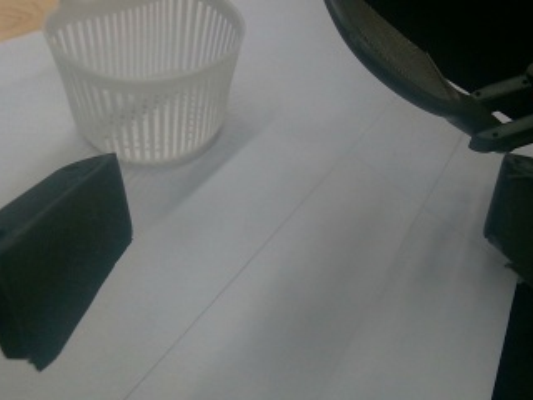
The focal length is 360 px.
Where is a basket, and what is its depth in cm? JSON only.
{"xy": [145, 52], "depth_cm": 30.8}
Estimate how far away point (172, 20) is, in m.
0.303
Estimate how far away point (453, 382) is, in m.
0.262
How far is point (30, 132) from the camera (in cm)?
27.9
